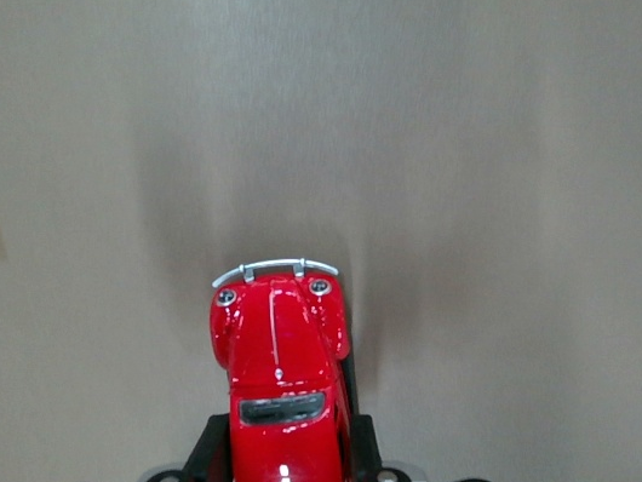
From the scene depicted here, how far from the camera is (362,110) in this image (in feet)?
0.530

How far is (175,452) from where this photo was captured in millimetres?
176

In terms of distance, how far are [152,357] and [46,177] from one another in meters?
0.074

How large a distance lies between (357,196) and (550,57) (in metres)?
0.079

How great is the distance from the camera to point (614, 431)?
0.172 metres

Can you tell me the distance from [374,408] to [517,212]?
3.46 inches

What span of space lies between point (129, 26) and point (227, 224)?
0.242ft

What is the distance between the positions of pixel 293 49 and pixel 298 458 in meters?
0.131

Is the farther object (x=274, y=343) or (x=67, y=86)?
(x=67, y=86)

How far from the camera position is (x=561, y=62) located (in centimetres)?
15.9

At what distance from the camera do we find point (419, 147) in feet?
0.533

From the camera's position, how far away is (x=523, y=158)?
16.2 cm

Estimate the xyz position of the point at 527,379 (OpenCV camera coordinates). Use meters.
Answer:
(0.076, 0.051, 0.171)

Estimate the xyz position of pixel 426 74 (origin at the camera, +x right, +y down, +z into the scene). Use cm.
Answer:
(3.6, -5.6, 16.0)

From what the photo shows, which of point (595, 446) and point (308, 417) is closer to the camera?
point (308, 417)

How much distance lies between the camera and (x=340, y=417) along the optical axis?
0.468 feet

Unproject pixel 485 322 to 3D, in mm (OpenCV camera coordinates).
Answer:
(59, 30, 169)

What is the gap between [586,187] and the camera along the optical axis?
163 mm

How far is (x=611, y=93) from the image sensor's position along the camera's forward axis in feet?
0.524

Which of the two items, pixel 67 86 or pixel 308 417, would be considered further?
pixel 67 86
